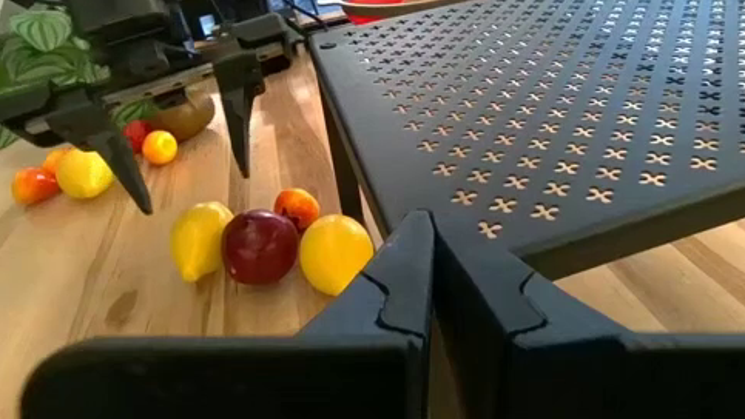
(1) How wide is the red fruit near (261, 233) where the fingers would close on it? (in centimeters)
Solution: 4.5 centimeters
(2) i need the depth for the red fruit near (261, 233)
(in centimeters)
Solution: 30.3 centimeters
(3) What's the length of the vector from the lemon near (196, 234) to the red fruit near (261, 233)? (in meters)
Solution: 0.050 meters
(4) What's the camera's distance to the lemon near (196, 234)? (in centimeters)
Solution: 32.1 centimeters
